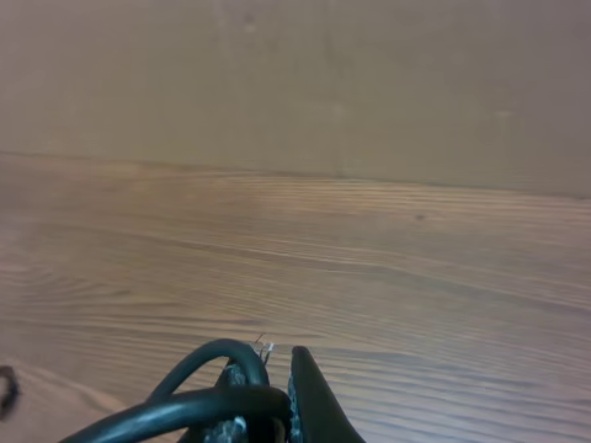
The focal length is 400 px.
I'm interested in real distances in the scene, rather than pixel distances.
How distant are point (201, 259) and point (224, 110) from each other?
0.725 ft

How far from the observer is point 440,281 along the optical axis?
44.0cm

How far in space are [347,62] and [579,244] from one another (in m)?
0.33

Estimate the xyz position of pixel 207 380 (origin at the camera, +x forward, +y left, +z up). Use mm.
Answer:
(389, 86, -156)

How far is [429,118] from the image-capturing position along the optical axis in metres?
0.49

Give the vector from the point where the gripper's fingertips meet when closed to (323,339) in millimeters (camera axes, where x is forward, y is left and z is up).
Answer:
(320, -31, -87)

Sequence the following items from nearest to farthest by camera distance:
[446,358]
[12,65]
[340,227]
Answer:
[446,358] < [340,227] < [12,65]

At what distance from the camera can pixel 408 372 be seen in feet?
1.23

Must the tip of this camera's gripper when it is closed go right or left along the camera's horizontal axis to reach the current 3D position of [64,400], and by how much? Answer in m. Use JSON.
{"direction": "left", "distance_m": 0.241}

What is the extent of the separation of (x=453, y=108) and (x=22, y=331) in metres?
0.59

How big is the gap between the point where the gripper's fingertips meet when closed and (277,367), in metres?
0.33

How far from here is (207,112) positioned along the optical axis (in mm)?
597

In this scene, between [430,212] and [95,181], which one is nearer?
[430,212]

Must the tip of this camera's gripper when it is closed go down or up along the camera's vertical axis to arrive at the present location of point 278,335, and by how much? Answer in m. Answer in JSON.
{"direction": "down", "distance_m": 0.087}

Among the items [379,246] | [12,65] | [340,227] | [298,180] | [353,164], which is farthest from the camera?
[12,65]

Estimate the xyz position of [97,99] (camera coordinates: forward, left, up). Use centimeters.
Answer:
(65.3, 32.9, 20.4)

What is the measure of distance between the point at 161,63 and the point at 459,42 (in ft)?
1.28

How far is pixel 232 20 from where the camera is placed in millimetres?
483

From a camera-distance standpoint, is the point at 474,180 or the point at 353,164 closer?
the point at 474,180

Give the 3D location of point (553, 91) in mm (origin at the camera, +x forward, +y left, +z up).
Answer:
(423, -271, 137)

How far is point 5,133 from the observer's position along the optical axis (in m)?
0.81

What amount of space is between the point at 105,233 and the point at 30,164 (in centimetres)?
35.7

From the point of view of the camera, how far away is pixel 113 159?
0.75 metres

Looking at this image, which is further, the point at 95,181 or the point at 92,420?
the point at 95,181

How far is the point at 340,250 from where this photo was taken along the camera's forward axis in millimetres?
497

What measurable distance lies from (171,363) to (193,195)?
0.29 meters

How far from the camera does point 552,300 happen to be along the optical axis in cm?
40.2
